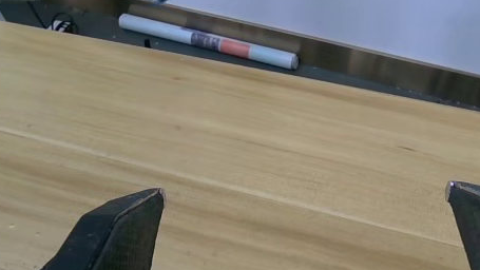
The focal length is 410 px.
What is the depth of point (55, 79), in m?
0.31
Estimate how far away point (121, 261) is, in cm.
7.5
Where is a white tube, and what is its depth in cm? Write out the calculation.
Position in the image: (227, 45)
Endpoints: (120, 19), (297, 62)
Size in pixels = √((297 - 120)² + (62 - 19)²) = 182 px
True size ≈ 57.5 cm
Distance = focal length · true size / size in pixels = 410 · 57.5 / 182 = 129.5 cm
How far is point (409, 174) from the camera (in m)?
0.25
